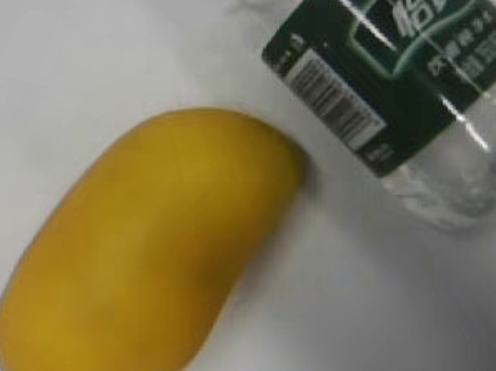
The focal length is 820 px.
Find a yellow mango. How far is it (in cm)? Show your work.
Pixel: (119, 290)
Opposite edges: (58, 204), (222, 306)
Size in pixels = √((222 - 58)² + (306 - 204)²) = 193 px
Physical size ≈ 6.2 cm
Distance = focal length × physical size / size in pixels = 820 × 6.2 / 193 = 26.3 cm
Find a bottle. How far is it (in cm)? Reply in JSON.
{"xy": [403, 57], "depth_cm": 22.3}
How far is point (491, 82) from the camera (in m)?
0.222
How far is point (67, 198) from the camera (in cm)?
26.5
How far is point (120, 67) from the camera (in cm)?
29.3
